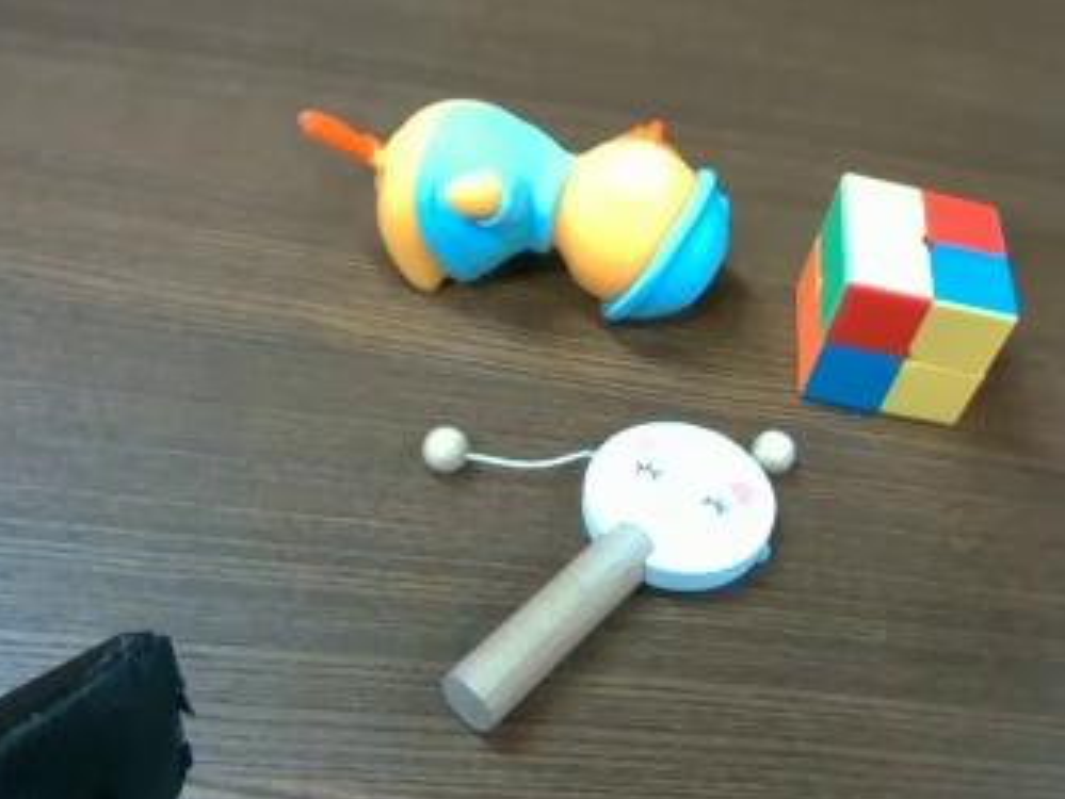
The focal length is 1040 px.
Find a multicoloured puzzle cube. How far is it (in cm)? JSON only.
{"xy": [906, 295], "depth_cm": 28.1}
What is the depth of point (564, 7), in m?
0.448
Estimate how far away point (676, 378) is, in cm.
31.0
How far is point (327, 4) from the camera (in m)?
0.414
